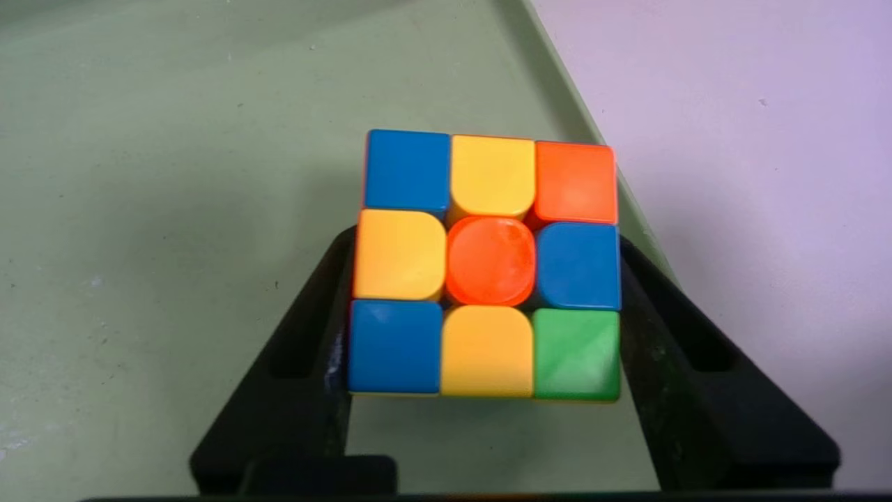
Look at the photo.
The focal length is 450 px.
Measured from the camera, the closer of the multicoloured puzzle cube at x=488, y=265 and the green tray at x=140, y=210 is the multicoloured puzzle cube.
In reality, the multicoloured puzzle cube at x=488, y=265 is 5.9 cm wide.
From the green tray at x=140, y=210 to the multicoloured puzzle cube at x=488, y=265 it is 11.8 cm.
